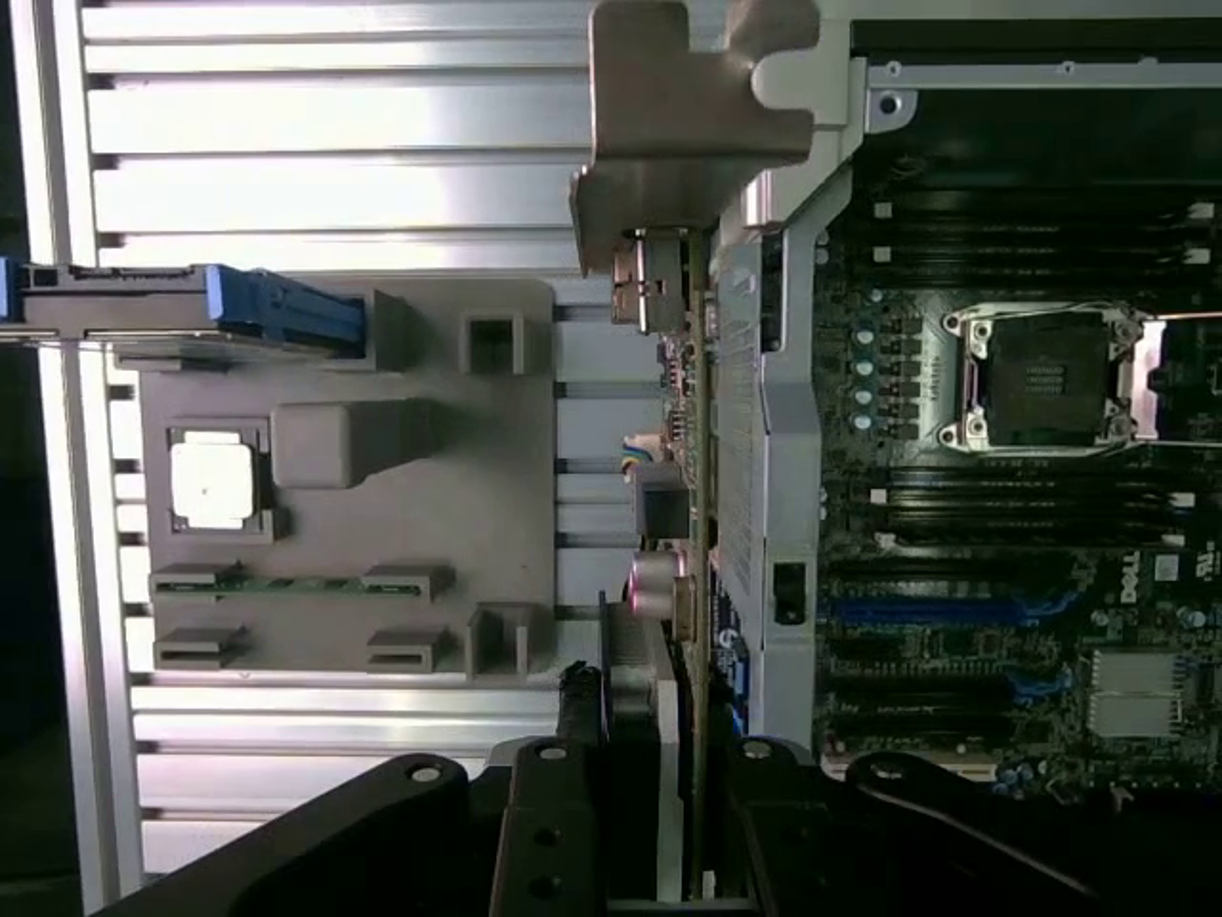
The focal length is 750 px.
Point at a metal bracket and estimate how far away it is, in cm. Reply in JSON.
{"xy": [669, 134], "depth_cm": 9.1}
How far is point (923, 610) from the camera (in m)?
0.379
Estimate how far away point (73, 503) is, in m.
0.406
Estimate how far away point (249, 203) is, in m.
0.390
